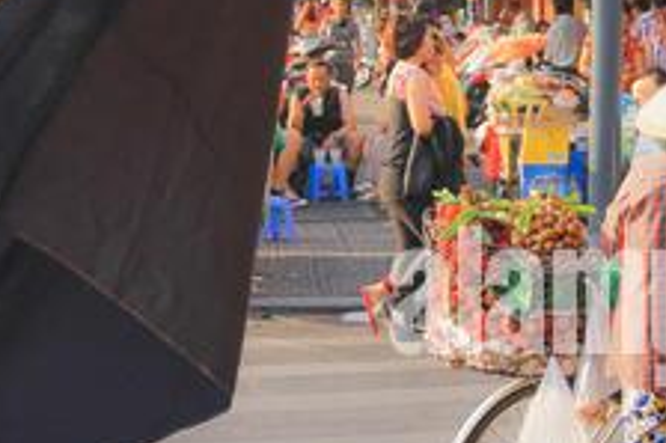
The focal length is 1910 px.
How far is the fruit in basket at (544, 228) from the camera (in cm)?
619.1
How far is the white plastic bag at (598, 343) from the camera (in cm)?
609.8
